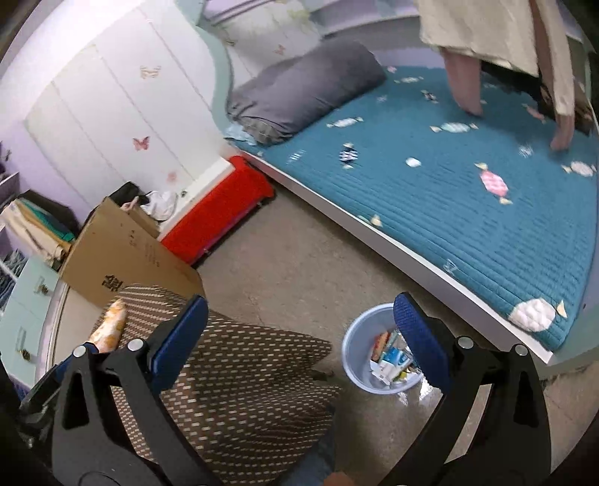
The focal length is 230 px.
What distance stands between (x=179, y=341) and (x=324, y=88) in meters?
1.233

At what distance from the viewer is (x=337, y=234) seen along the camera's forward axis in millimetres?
1156

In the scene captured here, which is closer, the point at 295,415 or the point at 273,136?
the point at 295,415

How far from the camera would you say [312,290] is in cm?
102.7

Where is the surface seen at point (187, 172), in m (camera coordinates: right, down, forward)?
(-0.835, -0.425, 1.523)

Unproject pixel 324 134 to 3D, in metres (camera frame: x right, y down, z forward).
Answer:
(0.108, -0.436, 0.976)

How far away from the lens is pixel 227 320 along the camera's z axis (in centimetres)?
29.0

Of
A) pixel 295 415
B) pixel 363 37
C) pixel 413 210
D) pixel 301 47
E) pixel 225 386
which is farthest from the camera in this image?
pixel 301 47

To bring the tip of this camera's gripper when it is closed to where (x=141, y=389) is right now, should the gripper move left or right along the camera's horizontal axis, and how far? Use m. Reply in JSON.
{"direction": "left", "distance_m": 0.049}

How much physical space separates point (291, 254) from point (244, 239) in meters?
0.422

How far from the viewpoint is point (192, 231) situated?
1.371m

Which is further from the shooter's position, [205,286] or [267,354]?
[205,286]

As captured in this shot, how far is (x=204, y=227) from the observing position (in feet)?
4.618

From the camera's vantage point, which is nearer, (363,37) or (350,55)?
(350,55)

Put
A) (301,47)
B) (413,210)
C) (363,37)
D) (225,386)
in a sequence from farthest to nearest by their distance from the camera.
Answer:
1. (301,47)
2. (363,37)
3. (413,210)
4. (225,386)

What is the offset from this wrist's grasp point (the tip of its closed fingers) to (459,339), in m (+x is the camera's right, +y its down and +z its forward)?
(0.060, 0.005, -0.064)

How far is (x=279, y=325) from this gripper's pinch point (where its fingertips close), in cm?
95.1

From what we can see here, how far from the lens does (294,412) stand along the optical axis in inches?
9.36

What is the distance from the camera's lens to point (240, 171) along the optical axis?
1.375 meters

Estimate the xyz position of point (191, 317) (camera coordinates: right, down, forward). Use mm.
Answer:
(-49, 39, 89)

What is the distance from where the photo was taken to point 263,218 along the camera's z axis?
5.037 feet

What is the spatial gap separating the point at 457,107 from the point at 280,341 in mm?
1021

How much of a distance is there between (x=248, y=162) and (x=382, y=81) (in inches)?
40.71

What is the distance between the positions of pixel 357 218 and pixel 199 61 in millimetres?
1520

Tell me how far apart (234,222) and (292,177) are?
75.4 centimetres

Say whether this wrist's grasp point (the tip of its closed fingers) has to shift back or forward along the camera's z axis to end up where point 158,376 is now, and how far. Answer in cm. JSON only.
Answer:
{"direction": "back", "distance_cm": 7.2}

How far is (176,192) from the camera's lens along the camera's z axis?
5.047 feet
